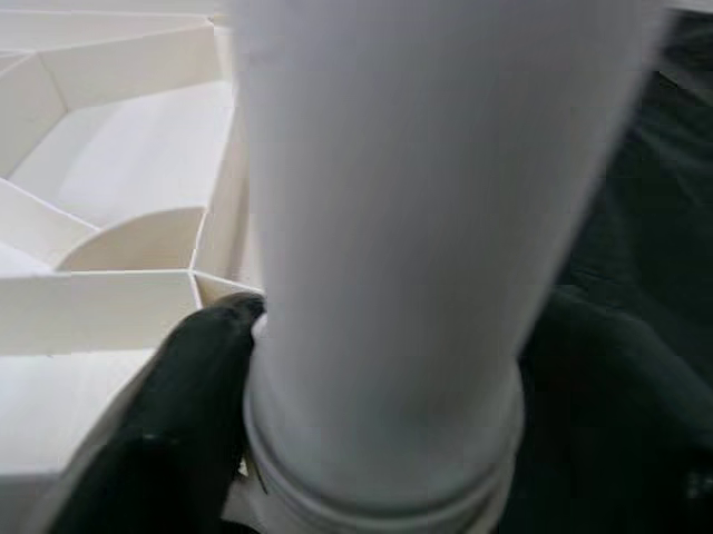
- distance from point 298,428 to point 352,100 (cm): 4.3
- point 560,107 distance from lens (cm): 6.4
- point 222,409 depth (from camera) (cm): 6.1
